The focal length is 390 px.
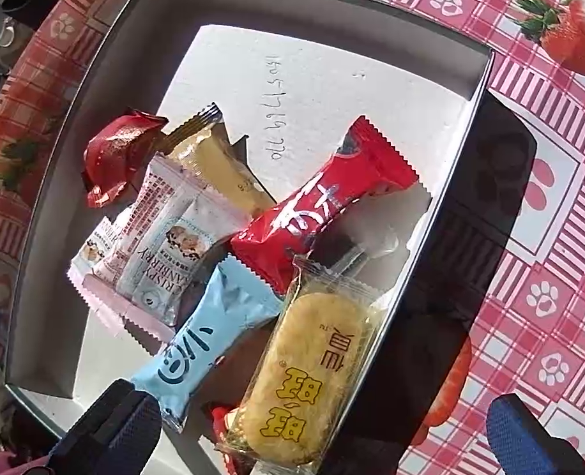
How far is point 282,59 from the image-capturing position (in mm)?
193

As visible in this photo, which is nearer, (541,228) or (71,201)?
(541,228)

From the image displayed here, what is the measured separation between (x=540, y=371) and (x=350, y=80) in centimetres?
17.8

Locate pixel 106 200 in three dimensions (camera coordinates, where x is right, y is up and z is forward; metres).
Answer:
(-0.102, 0.022, 0.198)

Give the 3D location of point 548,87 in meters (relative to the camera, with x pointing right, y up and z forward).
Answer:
(0.134, 0.085, 0.166)

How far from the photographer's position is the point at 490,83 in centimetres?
17.3

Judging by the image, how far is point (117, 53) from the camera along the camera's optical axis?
20.6 centimetres

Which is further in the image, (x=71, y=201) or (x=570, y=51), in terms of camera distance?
(x=71, y=201)

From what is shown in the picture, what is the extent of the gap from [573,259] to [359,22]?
161 mm

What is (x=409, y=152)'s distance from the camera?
178 mm

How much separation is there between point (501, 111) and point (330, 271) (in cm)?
12.0

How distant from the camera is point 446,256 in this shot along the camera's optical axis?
0.574 ft

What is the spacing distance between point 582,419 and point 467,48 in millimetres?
202

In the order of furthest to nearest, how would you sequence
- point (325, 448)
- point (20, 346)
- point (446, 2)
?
point (20, 346)
point (446, 2)
point (325, 448)

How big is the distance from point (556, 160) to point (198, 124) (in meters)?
0.18

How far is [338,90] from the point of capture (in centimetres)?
18.7

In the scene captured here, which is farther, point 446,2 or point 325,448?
point 446,2

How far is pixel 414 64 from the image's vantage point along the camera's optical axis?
177mm

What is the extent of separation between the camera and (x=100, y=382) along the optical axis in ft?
0.69

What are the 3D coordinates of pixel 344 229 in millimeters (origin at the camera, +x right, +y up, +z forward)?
(24, 4, 178)

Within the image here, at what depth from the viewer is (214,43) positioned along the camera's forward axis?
20.3 cm

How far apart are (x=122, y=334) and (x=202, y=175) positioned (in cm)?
10.4

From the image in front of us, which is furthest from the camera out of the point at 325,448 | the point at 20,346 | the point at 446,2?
the point at 20,346
